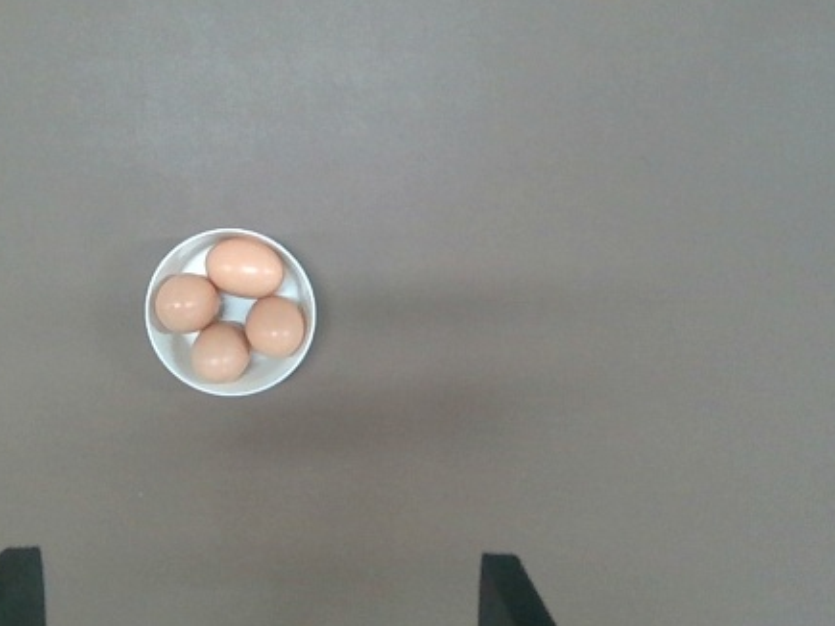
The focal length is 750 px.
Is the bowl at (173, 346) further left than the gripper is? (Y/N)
Y
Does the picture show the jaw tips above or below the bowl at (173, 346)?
below
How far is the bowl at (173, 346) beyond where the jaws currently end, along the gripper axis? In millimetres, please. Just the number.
376
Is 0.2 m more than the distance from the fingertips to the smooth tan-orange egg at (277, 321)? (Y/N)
N
